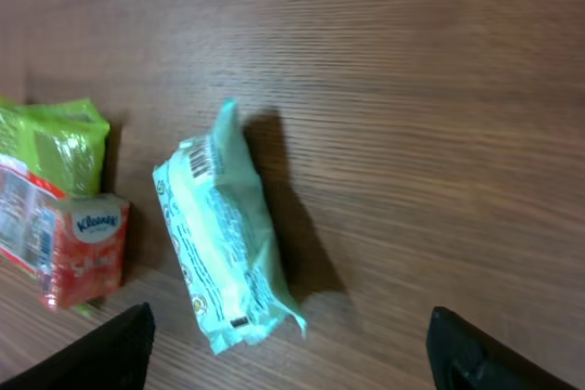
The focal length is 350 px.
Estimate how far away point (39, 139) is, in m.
0.270
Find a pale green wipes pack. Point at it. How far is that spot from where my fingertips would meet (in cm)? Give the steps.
Where the fingertips would meet: pixel (289, 323), depth ≈ 9.5 cm
Pale green wipes pack: pixel (208, 183), depth ≈ 17.8 cm
Forward = object depth - fingertip depth = 17.8 - 9.5 = 8.3 cm
Right of the fingertips ≈ -4.1 cm
Down from the fingertips ≈ -4.0 cm
Straight-line distance = √(forward² + right² + down²) = √(8.3² + (-4.1)² + (-4.0)²) = 10.1 cm
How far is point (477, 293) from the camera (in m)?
0.161
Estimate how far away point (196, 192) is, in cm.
18.4
